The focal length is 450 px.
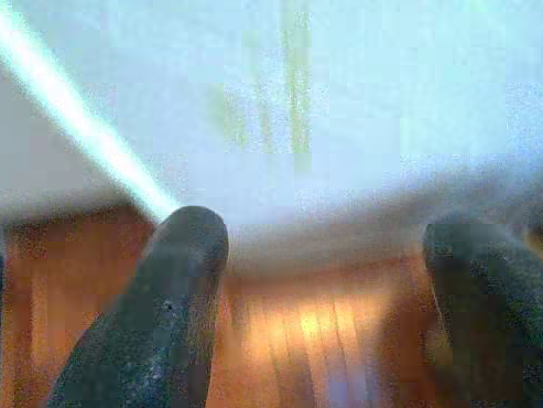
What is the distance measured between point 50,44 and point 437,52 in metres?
0.215

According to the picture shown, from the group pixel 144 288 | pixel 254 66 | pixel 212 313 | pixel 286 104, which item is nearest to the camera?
pixel 144 288

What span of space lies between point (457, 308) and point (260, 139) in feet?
0.897

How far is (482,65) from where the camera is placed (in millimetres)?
281

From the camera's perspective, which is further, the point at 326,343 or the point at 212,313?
the point at 326,343

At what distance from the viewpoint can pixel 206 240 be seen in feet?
0.286

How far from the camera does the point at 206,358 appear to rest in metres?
0.084

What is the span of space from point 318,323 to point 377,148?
0.359m

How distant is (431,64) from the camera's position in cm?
27.3

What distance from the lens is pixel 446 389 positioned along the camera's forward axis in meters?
0.597

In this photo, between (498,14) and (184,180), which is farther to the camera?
(184,180)

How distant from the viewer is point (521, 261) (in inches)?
2.82

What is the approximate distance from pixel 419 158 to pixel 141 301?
1.269 ft

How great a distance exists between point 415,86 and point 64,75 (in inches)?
8.58

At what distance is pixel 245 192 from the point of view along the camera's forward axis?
0.452 m

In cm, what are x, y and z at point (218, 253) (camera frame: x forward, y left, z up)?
(9.2, 1.1, -1.0)

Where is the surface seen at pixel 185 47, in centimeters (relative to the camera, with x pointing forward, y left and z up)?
(23.8, 4.6, 8.3)

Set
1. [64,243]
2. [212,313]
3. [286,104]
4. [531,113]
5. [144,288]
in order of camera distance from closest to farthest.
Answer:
[144,288] → [212,313] → [286,104] → [531,113] → [64,243]

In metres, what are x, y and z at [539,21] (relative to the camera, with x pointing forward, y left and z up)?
(0.244, -0.154, 0.105)

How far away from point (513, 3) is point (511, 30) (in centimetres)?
2.3

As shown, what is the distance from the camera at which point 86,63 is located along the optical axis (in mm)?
243

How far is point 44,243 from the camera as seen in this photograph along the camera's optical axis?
2.640 feet
